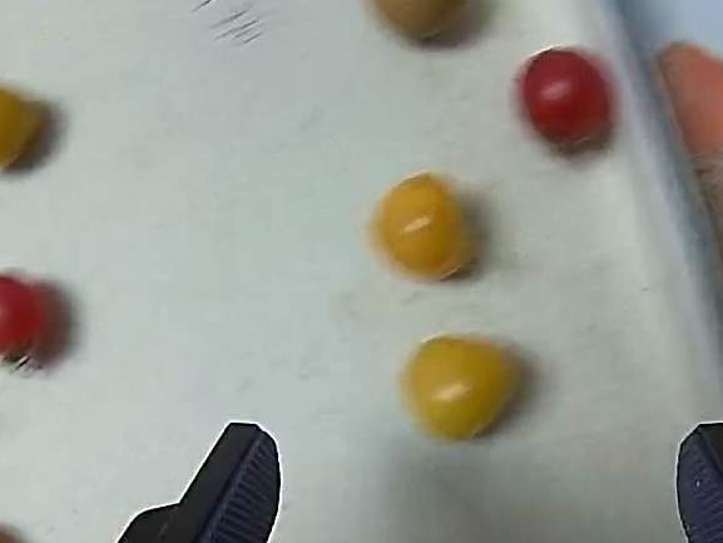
With the gripper opened to 0.9cm, will the red tomato at (564,95) fit between the fingers?
No.

Camera distance of the red tomato at (564,95)?
16.9cm.

